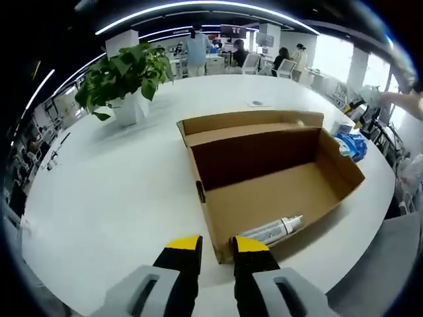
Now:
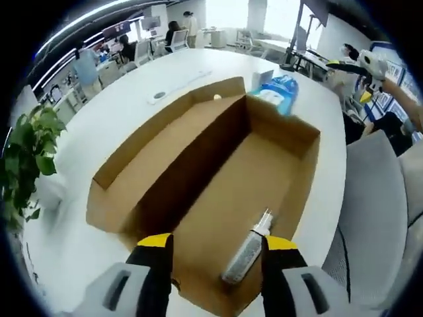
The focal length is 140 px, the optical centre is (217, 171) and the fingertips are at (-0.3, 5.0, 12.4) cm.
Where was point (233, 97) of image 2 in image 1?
[311, 126]
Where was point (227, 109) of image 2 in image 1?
[302, 131]
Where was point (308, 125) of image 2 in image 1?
[358, 170]
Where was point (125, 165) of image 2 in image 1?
[210, 129]
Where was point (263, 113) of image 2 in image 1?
[327, 148]
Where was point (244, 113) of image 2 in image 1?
[315, 145]
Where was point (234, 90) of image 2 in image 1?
[314, 122]
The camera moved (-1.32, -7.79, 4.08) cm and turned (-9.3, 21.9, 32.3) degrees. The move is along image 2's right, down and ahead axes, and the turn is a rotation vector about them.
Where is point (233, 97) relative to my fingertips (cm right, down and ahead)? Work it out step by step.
In image 1: (311, 126)
Lens distortion: too large to triangulate
Estimated depth ~ 23.4 cm
Right of the camera ~ 2.9 cm
Down from the camera ~ -14.0 cm
Offset = (right, down, depth) - fingertips = (2.9, -14.0, 23.4) - (-0.3, 5.0, 12.4) = (3.2, -19.0, 11.0) cm
Would closing now pinch that exact spot? no
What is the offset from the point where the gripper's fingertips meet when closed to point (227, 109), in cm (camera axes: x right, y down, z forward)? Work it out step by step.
In image 1: (302, 131)
Lens distortion: too large to triangulate
Estimated depth ~ 20.0 cm
Right of the camera ~ 1.4 cm
Down from the camera ~ -9.7 cm
Offset = (right, down, depth) - fingertips = (1.4, -9.7, 20.0) - (-0.3, 5.0, 12.4) = (1.7, -14.7, 7.6) cm
Would closing now pinch that exact spot? no
